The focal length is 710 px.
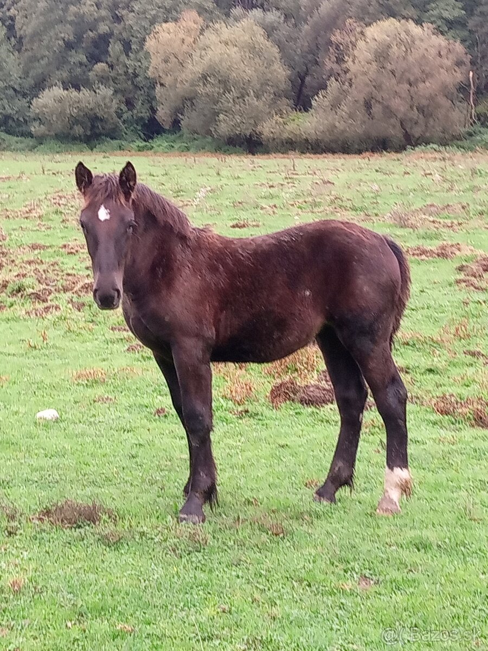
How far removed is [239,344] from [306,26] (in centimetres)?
5359

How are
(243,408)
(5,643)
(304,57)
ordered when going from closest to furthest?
(5,643), (243,408), (304,57)

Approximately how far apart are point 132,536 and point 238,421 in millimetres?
2857

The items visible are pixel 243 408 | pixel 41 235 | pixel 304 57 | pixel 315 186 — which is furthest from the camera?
pixel 304 57

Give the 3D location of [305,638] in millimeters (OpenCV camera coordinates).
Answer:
(335, 1701, 3863)

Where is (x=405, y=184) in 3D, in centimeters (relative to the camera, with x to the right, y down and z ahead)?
(554, -481, 2428)

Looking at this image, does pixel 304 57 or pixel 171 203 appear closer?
pixel 171 203

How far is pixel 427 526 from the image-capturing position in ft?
17.4

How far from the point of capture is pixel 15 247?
16969mm

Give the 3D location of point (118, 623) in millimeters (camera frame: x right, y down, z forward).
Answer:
(-709, 1681, 4012)

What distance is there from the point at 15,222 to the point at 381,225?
10041 mm

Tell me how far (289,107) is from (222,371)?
45.5 metres

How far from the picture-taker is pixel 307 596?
430 centimetres

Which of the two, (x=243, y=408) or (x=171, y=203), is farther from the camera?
(x=243, y=408)

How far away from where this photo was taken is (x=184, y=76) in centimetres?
5112

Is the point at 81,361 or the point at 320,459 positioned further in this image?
the point at 81,361

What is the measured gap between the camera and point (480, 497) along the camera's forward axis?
5848mm

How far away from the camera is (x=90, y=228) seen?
5023 mm

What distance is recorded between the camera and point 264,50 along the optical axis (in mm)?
50469

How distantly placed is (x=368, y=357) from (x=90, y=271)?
10.0 m

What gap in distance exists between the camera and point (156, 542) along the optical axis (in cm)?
504

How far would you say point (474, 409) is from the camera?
7.93 m

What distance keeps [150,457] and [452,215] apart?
14916mm
